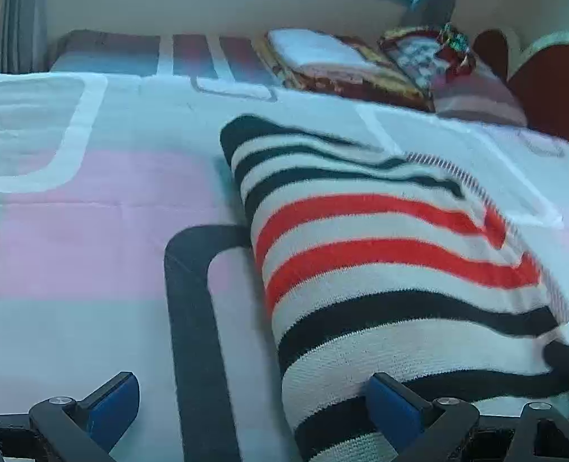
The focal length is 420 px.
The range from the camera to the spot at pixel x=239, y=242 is 28.5 cm.
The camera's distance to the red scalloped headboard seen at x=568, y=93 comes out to 140.6 cm.
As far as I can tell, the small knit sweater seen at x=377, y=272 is 20.1 cm from the camera.
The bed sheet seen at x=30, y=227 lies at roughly 24.3 cm from the camera.
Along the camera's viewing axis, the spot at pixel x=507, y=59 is 172.6 cm out.
